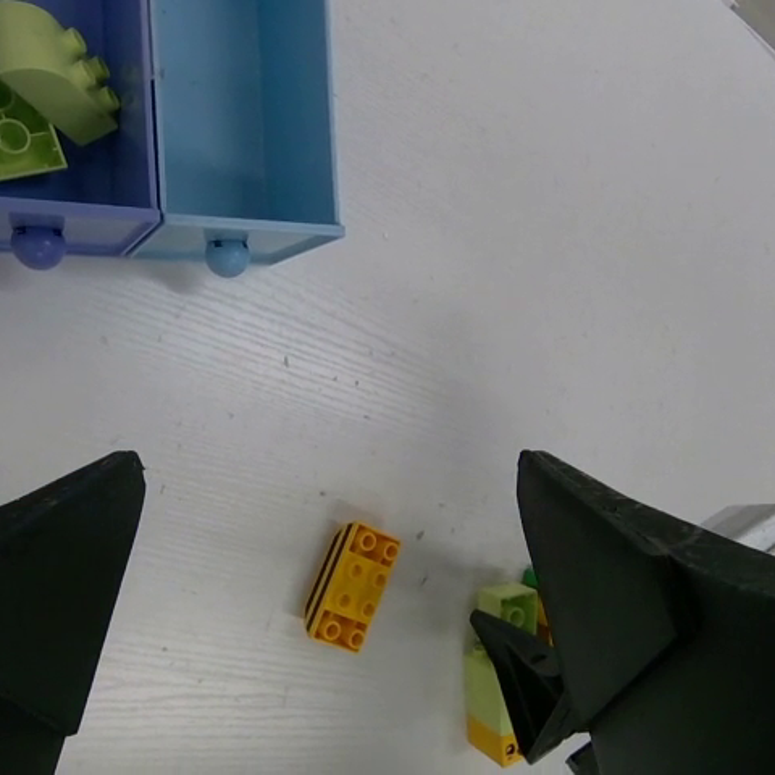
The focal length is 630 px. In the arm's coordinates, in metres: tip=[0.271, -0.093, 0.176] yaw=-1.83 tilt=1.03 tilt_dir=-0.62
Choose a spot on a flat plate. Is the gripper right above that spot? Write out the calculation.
Flat plate: pixel (0, 118)
Going straight down, the gripper lands at: (157, 444)
Error right in the picture: about -0.067 m
Error up in the picture: about 0.128 m
Picture right, in the arm's axes = (cos(yaw), sin(yaw)) = (cos(-1.83), sin(-1.83)) = (-0.256, -0.967)
Picture up, in the arm's axes = (-sin(yaw), cos(yaw)) = (0.967, -0.256)
Move = error right * picture right + error up * picture up = -0.067 * (-0.256, -0.967) + 0.128 * (0.967, -0.256) = (0.141, 0.032) m
Target = tip + move = (0.271, -0.093) + (0.141, 0.032) = (0.412, -0.061) m
Distance to move = sqrt(0.141^2 + 0.032^2) = 0.145 m
Lined up (within 0.02 m)? 0.145 >= 0.02, so no
